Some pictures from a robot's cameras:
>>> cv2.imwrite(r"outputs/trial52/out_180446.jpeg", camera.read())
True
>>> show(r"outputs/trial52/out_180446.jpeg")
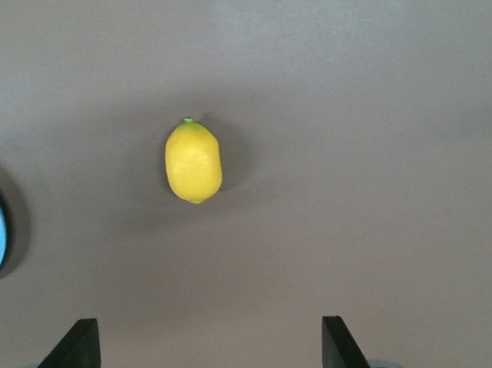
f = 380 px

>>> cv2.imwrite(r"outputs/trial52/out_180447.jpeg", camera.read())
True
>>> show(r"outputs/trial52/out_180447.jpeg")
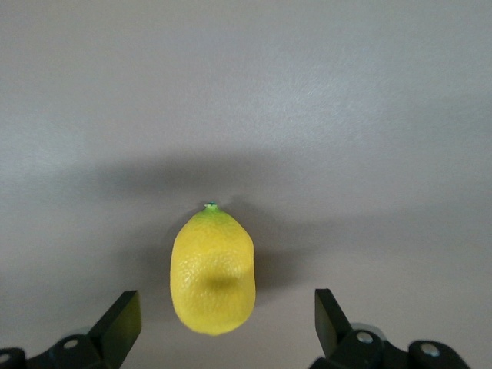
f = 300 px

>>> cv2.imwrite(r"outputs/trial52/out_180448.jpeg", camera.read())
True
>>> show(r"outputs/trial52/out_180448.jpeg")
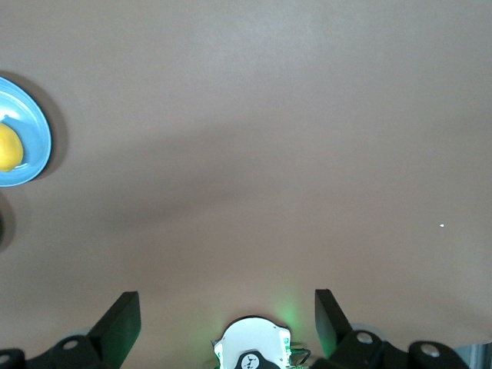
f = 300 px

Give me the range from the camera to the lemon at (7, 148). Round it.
49 cm.
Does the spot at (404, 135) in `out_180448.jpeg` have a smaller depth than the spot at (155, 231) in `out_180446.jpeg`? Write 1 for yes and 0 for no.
0
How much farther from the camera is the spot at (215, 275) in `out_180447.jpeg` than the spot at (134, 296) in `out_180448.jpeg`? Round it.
4 cm.
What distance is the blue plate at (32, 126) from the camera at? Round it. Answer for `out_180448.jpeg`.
53 cm.
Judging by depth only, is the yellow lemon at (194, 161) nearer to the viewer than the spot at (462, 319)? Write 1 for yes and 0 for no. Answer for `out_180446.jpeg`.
1
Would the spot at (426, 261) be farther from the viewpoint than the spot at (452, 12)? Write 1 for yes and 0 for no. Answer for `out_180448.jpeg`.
1
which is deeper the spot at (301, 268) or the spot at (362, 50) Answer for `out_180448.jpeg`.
The spot at (301, 268).
